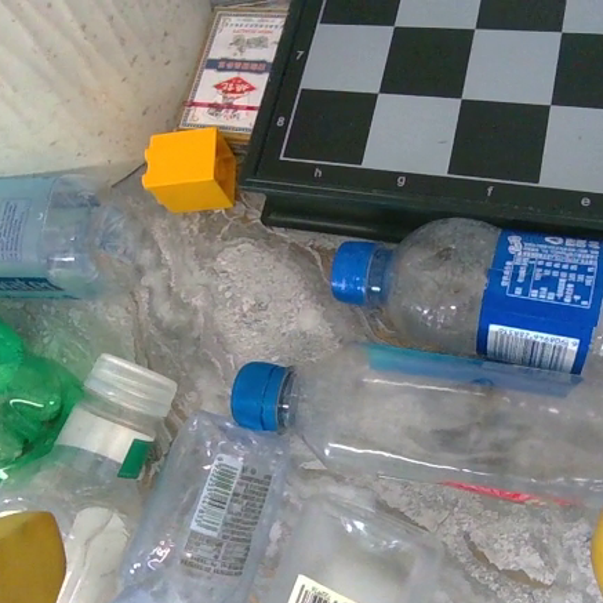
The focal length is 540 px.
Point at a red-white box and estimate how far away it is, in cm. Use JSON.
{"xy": [233, 77], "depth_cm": 30.8}
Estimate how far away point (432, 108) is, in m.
0.252
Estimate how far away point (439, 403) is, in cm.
20.4
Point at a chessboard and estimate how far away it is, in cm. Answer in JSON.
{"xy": [502, 98], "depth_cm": 24.6}
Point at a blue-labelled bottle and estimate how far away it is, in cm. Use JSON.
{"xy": [544, 297], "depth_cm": 20.2}
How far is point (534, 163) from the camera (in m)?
0.236
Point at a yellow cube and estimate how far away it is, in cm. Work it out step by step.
Location: (189, 167)
Endpoints: (186, 130), (192, 211)
Span in pixels = √((192 − 186)² + (211 − 130)²) = 81 px
Physical span ≈ 4.3 cm
Depth = focal length × physical span ÷ span in pixels = 540 × 4.3 ÷ 81 = 28.7 cm
